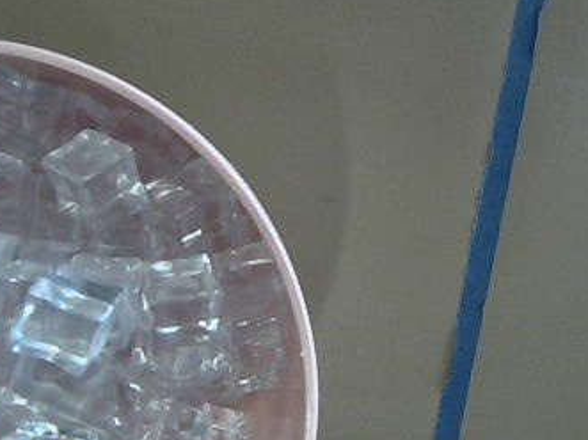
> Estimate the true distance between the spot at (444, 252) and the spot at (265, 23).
11.3 centimetres
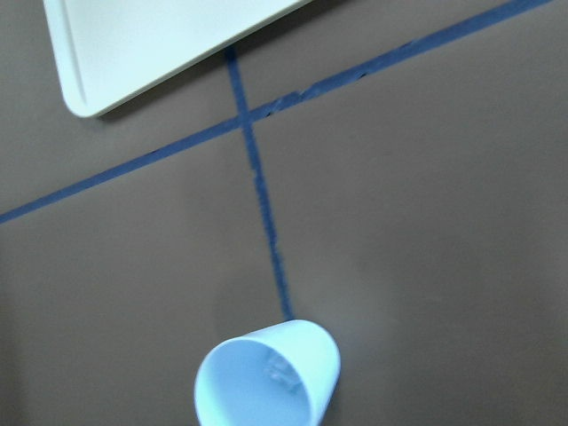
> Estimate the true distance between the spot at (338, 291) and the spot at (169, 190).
16.9 centimetres
